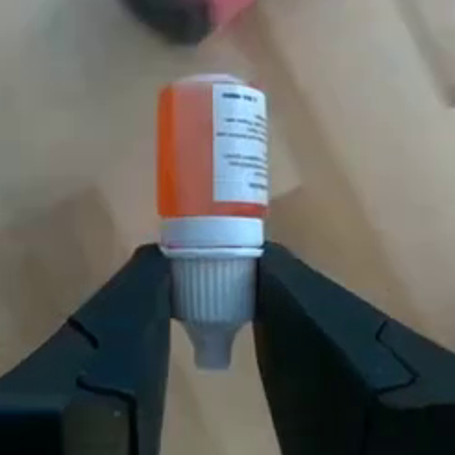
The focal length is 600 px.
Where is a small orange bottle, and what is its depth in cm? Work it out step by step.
Position in the image: (211, 115)
Endpoints: (213, 76), (213, 368)
Size in pixels = 368 - 76 = 292 px
True size ~ 4.8 cm
Distance = focal length * true size / size in pixels = 600 * 4.8 / 292 = 9.9 cm
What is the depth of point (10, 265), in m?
0.128
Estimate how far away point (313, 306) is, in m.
0.079
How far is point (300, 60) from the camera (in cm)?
14.3
